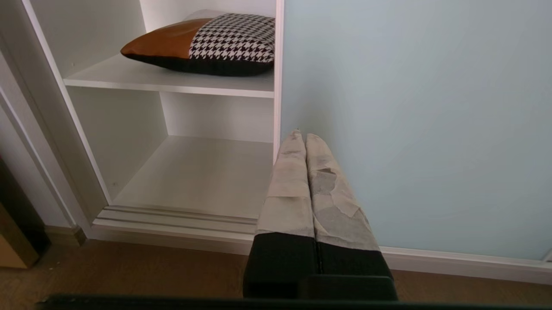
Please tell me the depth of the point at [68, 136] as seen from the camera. Close to 82.0 cm.
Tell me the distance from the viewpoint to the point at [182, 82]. Roughly 74.2 cm.
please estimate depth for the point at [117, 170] 104.5 cm, roughly.
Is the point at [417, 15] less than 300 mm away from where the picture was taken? No
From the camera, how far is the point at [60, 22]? The depth is 72.3 cm.
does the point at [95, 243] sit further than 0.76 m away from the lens Yes
